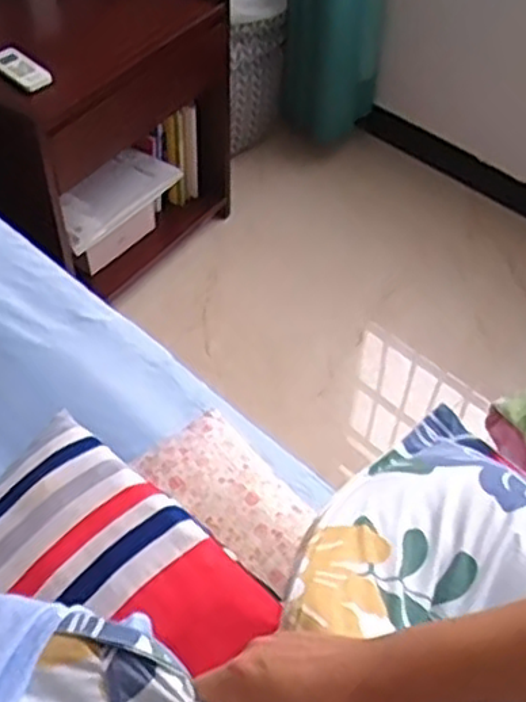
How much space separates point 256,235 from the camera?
2.03 m

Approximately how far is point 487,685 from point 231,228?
1.63 metres

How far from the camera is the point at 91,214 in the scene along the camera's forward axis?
1653 millimetres

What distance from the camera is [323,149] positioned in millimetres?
2076

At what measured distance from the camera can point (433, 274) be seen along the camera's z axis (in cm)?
192.9

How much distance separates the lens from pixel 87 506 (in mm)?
787

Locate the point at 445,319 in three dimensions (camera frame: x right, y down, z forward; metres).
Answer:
(0.415, -0.073, 1.892)

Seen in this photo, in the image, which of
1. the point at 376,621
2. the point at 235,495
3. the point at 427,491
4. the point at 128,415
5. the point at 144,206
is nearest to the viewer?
the point at 376,621

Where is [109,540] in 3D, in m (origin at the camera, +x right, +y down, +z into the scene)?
(-0.143, 0.175, 0.756)

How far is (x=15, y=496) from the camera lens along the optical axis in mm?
817

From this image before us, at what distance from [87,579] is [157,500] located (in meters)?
0.10

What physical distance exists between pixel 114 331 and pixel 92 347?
0.206 ft

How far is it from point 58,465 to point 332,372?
1.06m

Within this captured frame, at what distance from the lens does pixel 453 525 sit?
66.2cm

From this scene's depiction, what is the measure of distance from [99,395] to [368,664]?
70.1 centimetres

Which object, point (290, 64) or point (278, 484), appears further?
point (290, 64)

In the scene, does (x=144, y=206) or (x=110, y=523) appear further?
(x=144, y=206)

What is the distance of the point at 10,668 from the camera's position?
1.628 ft

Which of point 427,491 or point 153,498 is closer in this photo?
point 427,491

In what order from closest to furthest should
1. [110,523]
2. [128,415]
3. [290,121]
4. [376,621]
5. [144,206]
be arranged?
[376,621] < [110,523] < [128,415] < [144,206] < [290,121]

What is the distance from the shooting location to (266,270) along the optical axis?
6.601 ft

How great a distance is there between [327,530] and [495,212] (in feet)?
4.82

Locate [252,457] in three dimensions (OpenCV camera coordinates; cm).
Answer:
(-1.2, 12.1, 94.0)
